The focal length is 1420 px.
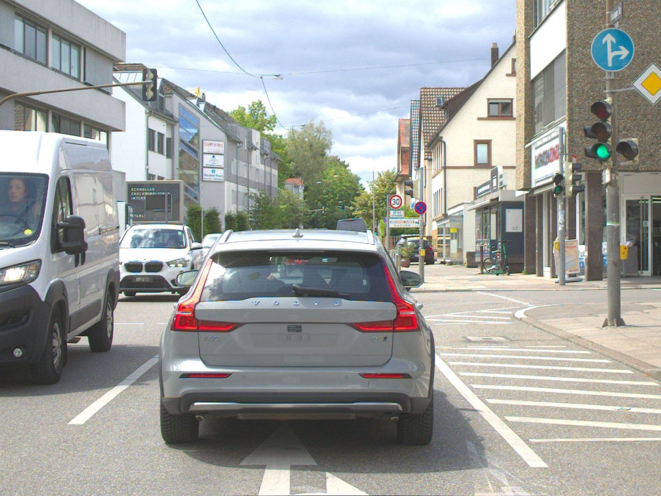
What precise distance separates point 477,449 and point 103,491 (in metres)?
2.84

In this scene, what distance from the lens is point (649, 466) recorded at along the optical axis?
9.14 metres

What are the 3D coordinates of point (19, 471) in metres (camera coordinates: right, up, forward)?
(-1.94, -1.38, 8.83)

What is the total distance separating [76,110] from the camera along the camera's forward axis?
63.9 metres

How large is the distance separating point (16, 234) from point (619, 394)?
19.4ft

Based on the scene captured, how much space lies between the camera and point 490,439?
405 inches

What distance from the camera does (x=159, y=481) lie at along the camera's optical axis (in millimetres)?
8507

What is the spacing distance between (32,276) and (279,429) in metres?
5.17

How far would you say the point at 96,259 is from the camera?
14848 mm

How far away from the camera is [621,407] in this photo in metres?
12.0

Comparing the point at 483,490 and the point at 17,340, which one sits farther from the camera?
the point at 17,340

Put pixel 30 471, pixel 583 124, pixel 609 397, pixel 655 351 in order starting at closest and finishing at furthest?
pixel 30 471, pixel 609 397, pixel 655 351, pixel 583 124

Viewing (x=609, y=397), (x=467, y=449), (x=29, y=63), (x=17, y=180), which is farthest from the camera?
(x=29, y=63)

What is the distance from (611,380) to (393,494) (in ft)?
21.2

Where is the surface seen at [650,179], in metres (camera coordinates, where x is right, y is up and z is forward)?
(8.85, 1.88, 39.19)

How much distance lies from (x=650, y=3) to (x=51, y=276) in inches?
1045

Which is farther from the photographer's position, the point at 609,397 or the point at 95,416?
the point at 609,397

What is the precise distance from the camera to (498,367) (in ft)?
49.8

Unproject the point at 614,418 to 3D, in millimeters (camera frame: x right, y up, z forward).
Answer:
(2278, -1357, 11331)

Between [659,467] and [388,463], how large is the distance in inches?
68.3

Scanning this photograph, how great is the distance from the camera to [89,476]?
8691 mm

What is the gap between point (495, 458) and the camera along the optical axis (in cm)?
942

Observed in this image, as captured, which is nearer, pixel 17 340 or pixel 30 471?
pixel 30 471
